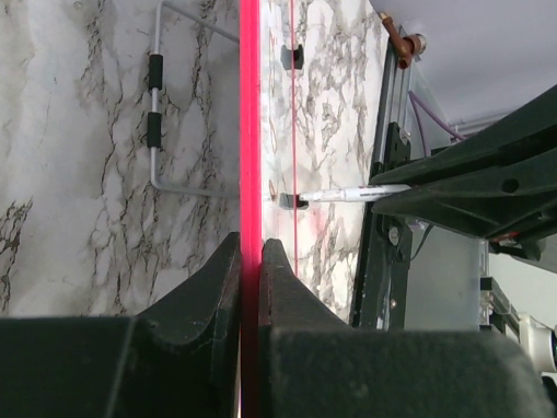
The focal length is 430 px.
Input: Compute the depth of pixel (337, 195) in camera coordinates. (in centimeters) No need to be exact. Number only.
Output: 28
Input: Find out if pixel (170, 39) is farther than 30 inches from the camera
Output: No
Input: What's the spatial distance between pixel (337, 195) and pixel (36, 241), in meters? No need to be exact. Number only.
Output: 0.18
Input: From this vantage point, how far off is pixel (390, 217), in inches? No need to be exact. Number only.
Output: 25
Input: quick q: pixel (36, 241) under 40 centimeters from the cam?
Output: Yes
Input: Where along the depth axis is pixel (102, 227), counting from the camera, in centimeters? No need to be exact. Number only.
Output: 28
